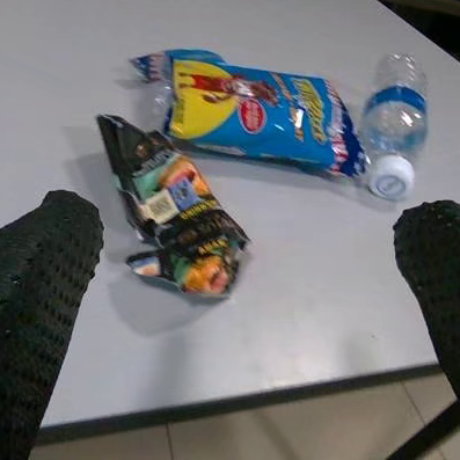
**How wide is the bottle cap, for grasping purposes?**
3.1 cm

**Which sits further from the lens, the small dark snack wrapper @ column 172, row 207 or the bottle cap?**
The bottle cap

